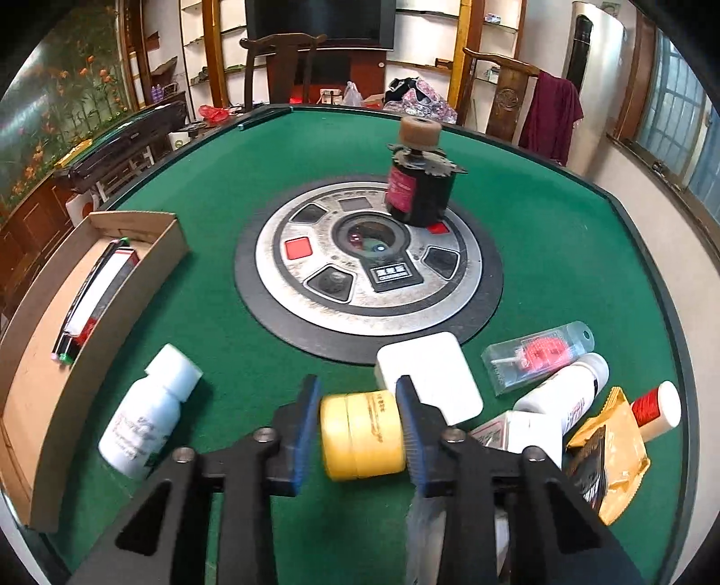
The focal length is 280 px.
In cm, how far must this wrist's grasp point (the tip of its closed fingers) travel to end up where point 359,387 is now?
2.3

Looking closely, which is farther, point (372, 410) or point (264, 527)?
point (372, 410)

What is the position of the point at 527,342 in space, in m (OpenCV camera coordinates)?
(0.111, 0.021, 0.153)

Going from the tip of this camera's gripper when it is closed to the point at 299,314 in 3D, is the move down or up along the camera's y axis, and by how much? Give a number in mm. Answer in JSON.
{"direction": "up", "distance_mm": 34}

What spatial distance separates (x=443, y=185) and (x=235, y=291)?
183mm

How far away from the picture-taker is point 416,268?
0.203m

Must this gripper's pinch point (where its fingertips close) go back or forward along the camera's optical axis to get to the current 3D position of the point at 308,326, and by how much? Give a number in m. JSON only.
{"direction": "forward", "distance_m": 0.043}

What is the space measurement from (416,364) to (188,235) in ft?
0.791

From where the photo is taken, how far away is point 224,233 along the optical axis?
22.9cm

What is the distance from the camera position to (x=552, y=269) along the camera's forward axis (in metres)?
0.215

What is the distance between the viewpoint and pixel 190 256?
0.212 m

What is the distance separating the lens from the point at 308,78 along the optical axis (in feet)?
2.887

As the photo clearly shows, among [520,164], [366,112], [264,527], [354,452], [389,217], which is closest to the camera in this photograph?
[264,527]

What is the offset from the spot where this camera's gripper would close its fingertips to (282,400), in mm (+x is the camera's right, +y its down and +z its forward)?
(-42, 14, 15)

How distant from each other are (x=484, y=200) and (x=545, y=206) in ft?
0.353

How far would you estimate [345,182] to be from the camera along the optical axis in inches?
11.06

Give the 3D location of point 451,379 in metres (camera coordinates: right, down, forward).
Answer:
(0.048, 0.034, 0.129)

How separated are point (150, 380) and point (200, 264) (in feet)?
0.395

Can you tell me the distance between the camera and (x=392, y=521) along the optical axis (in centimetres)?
10.7

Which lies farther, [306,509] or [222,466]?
[306,509]

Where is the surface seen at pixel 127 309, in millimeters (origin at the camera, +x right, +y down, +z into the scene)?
(-171, -1, 155)

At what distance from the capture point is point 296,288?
19.0cm

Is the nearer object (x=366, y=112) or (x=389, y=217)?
(x=389, y=217)

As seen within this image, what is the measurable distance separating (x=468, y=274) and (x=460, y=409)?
11.9 cm

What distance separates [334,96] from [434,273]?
2.244 metres

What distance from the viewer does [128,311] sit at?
15.6cm

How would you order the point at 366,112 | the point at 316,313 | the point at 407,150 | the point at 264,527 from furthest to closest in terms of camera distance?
1. the point at 366,112
2. the point at 407,150
3. the point at 316,313
4. the point at 264,527
